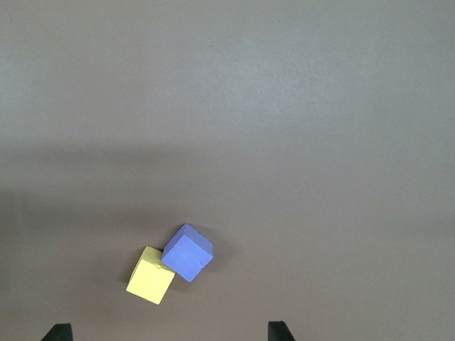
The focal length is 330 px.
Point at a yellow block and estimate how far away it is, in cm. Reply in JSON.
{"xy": [152, 278], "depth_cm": 52.7}
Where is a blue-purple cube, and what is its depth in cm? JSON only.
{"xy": [188, 253], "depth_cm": 51.3}
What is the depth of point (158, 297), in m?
0.535
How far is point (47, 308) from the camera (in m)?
0.614
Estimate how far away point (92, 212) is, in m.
0.562
